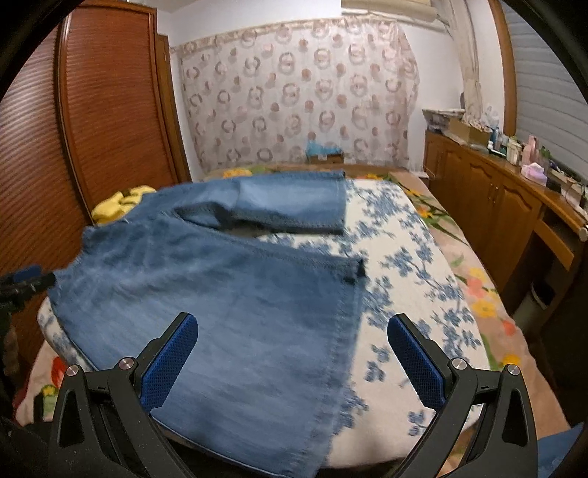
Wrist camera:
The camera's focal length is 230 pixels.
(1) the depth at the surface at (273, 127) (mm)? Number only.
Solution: 1867
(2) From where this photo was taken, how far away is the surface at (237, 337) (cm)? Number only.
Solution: 18.7
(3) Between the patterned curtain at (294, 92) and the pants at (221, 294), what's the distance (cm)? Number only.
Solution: 205.8
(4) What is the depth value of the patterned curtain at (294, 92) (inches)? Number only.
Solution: 65.3
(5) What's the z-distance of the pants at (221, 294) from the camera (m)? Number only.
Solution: 0.227
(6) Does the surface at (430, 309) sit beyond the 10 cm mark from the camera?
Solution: Yep
